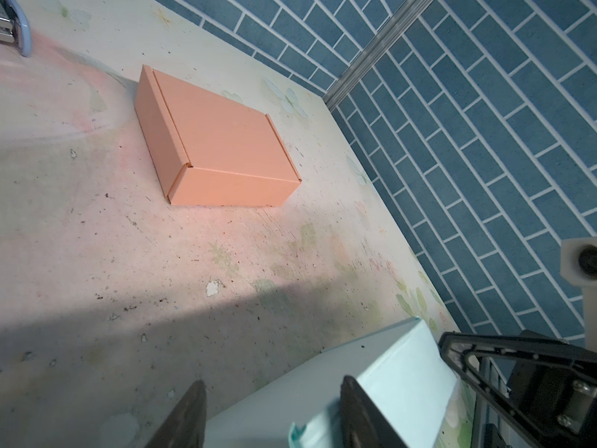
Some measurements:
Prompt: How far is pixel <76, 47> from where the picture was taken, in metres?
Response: Looks like 0.224 m.

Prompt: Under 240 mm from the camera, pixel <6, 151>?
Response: yep

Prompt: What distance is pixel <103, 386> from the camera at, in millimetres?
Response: It's about 119 mm away.

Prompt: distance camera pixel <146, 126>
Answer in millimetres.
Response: The camera is 220 mm from pixel <146, 126>.

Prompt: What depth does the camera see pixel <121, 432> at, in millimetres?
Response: 115 mm, roughly.

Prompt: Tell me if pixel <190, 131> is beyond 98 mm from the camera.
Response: yep

